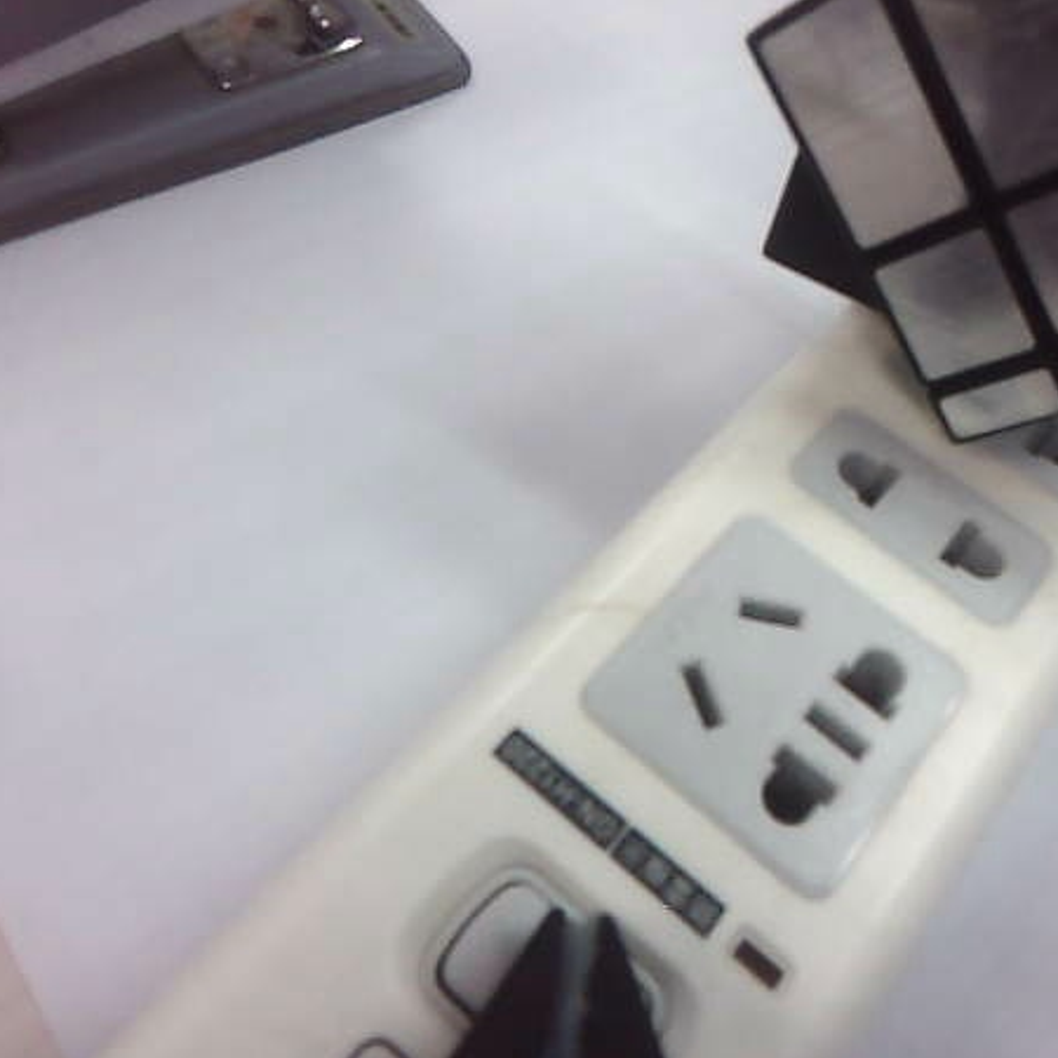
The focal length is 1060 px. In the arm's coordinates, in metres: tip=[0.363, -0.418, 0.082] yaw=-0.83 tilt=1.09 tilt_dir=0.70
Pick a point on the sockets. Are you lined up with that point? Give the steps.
Sockets: pixel (779, 701)
Going straight down, the gripper lands at: (568, 1016)
Gap right in the image ≈ 0.021 m
Gap up in the image ≈ 0.028 m
Image right, in the arm's axes = (cos(yaw), sin(yaw)) = (cos(-0.83), sin(-0.83)) = (0.675, -0.738)
Image up, in the arm's axes = (-sin(yaw), cos(yaw)) = (0.738, 0.675)
Move = gap right × image right + gap up × image up = 0.021 × (0.675, -0.738) + 0.028 × (0.738, 0.675) = (0.035, 0.003) m
New position = tip + move = (0.363, -0.418) + (0.035, 0.003) = (0.398, -0.415) m
Length of the move = √(0.035² + 0.003²) = 0.035 m
Lined up (within 0.02 m)? 0.035 ≥ 0.02, so no
